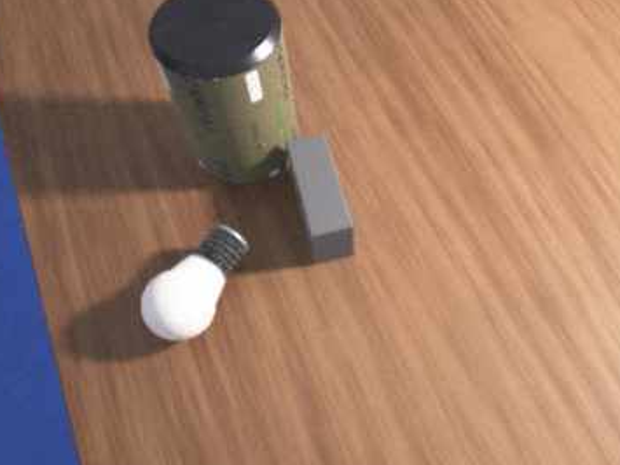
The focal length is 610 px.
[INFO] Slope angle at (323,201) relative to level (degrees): 0°
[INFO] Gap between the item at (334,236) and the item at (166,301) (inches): 1.5 in
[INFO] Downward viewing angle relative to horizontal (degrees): 61°
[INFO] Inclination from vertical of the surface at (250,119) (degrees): 0°
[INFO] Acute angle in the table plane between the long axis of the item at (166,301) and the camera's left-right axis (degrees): 57°
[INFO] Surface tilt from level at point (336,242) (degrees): 90°
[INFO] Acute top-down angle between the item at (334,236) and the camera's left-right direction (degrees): 77°
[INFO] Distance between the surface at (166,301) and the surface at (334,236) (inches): 4.1 in
